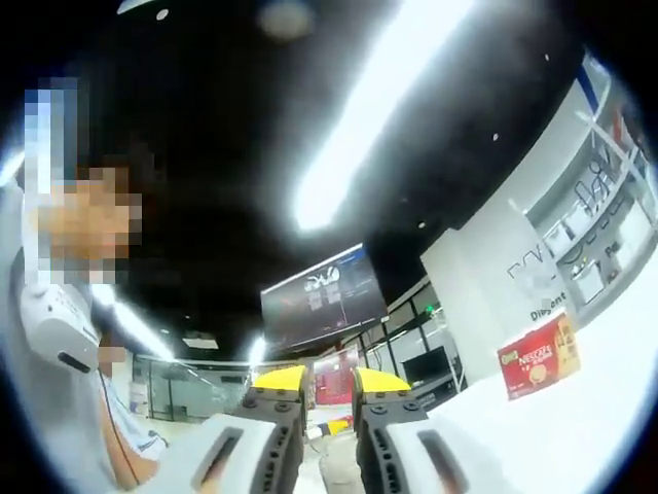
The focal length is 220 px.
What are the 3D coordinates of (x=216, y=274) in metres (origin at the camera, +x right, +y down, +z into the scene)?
(-1.561, 0.101, 2.644)

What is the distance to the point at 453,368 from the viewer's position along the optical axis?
2135mm

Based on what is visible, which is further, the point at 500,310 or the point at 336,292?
the point at 500,310

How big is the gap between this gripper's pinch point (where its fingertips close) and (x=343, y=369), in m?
0.75

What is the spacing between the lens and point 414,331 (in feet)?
12.99

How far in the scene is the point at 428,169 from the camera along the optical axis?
1948 millimetres

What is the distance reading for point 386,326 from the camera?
474.7 cm

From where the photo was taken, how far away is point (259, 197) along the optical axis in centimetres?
193.4

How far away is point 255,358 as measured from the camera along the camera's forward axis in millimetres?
4949

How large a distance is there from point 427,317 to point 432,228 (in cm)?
182.6

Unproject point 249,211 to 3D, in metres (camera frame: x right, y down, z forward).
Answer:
(-0.835, -0.560, 2.038)

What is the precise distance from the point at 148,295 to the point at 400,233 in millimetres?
4105

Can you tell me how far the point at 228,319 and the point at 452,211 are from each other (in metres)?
4.06

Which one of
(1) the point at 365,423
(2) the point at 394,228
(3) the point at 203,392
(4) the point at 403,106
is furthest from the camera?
(3) the point at 203,392

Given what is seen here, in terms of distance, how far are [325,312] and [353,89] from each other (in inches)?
62.77

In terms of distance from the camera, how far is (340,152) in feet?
4.89

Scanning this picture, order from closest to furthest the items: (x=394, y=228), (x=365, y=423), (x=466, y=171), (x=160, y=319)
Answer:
(x=365, y=423) < (x=466, y=171) < (x=394, y=228) < (x=160, y=319)

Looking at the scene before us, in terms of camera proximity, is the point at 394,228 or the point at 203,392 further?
the point at 203,392

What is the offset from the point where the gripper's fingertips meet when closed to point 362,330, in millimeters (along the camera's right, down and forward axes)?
(107, 194, 686)

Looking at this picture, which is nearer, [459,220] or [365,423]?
[365,423]

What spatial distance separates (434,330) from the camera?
3513 mm

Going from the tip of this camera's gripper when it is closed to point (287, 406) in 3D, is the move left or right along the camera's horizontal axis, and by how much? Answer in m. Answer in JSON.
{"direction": "left", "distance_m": 0.028}

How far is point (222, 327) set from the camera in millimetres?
3810

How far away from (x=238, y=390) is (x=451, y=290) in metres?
5.11

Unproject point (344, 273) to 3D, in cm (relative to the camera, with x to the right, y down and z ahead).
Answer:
(5.5, 2.7, 91.9)

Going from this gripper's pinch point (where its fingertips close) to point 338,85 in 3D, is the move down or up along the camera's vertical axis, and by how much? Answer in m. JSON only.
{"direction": "up", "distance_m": 1.410}

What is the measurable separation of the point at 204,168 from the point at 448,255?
3.11m
